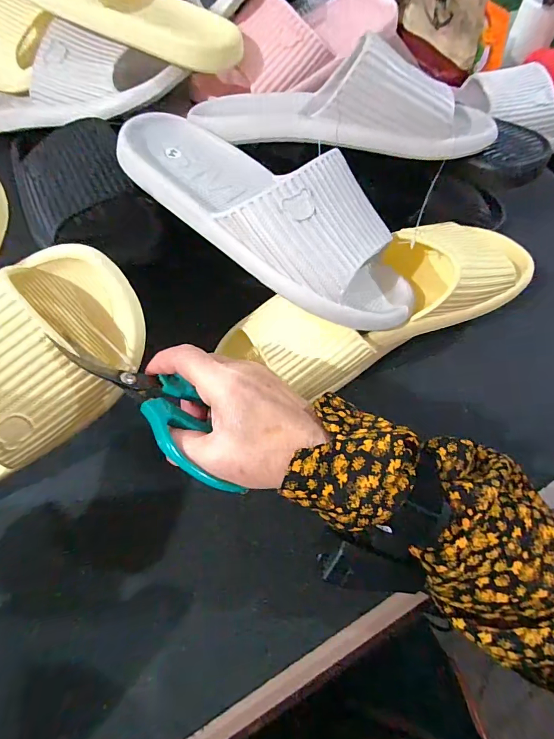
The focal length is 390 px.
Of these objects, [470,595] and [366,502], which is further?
[470,595]

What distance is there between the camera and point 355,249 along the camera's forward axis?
29.2cm

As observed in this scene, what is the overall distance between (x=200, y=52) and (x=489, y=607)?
52.2 cm

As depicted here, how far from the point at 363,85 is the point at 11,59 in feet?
1.38

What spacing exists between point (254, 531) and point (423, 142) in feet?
1.14

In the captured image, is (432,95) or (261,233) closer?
(261,233)

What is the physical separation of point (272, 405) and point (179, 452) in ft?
0.20

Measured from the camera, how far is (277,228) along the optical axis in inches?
11.03

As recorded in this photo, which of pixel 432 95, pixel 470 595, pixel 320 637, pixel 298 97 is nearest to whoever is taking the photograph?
pixel 470 595

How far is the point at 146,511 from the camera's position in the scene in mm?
316

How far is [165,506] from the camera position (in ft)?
1.04

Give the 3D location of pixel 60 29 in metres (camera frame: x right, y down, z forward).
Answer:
(-0.213, -0.334, 0.388)

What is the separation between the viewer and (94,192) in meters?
0.35

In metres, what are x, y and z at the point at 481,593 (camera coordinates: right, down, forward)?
(0.126, 0.139, 0.244)

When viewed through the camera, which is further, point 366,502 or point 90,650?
point 90,650

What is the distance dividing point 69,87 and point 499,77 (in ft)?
1.73

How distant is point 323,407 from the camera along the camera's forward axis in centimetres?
25.1

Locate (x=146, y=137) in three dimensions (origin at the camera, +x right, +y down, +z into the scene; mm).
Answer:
(-108, -192, 327)

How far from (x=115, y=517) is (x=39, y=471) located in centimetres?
7.3

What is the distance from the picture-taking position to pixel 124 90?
380mm

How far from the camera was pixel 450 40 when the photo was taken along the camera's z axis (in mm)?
590

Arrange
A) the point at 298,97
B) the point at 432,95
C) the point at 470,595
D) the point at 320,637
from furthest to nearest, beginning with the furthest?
the point at 298,97, the point at 432,95, the point at 320,637, the point at 470,595

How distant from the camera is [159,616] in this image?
0.934 feet
